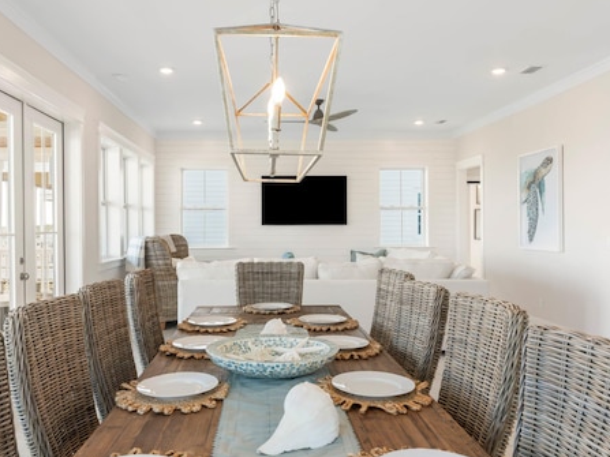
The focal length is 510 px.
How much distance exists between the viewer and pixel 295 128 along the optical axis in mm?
7930

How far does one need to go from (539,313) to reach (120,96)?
5514 mm

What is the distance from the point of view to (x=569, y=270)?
550 centimetres

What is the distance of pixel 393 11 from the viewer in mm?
3643

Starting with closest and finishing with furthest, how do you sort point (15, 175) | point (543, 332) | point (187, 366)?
point (543, 332), point (187, 366), point (15, 175)

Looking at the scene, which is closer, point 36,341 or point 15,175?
point 36,341

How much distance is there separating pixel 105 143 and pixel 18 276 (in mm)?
2667

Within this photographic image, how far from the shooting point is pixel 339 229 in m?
8.53

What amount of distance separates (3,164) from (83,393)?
2.75 metres

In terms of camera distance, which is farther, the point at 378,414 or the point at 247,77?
the point at 247,77

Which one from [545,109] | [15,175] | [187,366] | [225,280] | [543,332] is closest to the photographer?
[543,332]

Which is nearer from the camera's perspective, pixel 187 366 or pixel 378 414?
pixel 378 414

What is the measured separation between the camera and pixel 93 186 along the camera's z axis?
5.14 meters

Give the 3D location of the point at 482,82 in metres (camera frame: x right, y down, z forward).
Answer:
(1.90, -1.58, 5.62)

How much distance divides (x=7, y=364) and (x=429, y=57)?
4.45 m

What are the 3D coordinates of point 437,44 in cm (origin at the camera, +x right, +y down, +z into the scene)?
(111, -156, 436)

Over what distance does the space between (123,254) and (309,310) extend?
172 inches

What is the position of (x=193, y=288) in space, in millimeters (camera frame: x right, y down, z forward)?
(-1010, 539, 4492)

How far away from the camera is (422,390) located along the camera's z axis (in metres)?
1.49

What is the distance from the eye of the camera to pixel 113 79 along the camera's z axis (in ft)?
17.0

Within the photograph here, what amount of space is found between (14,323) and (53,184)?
364cm

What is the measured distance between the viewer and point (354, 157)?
8586mm

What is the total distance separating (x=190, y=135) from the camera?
822 centimetres
